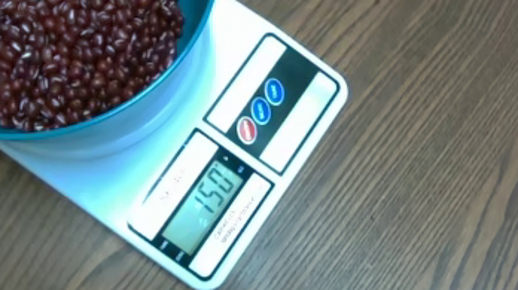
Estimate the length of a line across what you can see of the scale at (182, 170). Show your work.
True size: about 15.0 cm
Edge pixels: (101, 221), (252, 12)
Size in the image = sqrt((252 - 101)^2 + (221 - 12)^2) = 258 px
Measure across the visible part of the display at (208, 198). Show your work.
True size: about 5.1 cm
Edge pixels: (176, 244), (230, 169)
Size in the image = sqrt((230 - 176)^2 + (244 - 169)^2) = 92 px
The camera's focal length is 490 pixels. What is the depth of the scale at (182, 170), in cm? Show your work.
Distance = focal length * true size / size in the image = 490 * 15.0 / 258 = 28.5 cm
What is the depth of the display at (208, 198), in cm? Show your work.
Distance = focal length * true size / size in the image = 490 * 5.1 / 92 = 27.2 cm
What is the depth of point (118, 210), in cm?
26.4
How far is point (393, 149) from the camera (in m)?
0.297
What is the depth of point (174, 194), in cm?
26.8
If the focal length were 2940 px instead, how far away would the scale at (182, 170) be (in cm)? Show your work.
Distance = focal length * true size / size in the image = 2940 * 15.0 / 258 = 170.9 cm
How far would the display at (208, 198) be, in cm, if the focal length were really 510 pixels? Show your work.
Distance = focal length * true size / size in the image = 510 * 5.1 / 92 = 28.3 cm
